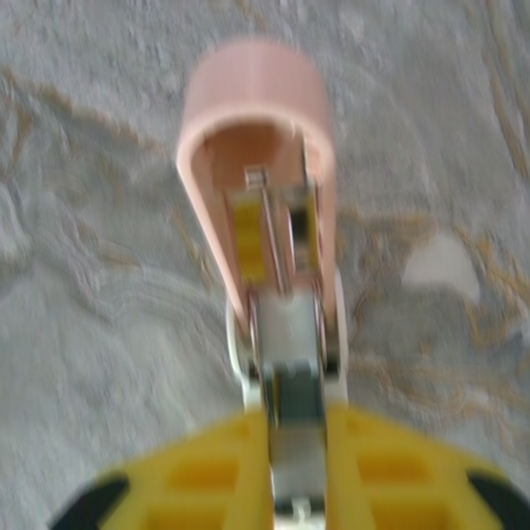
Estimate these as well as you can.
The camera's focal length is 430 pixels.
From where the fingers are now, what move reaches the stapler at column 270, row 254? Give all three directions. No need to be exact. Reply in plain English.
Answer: Move the gripper 1 cm left, 4 cm up and 1 cm forward.
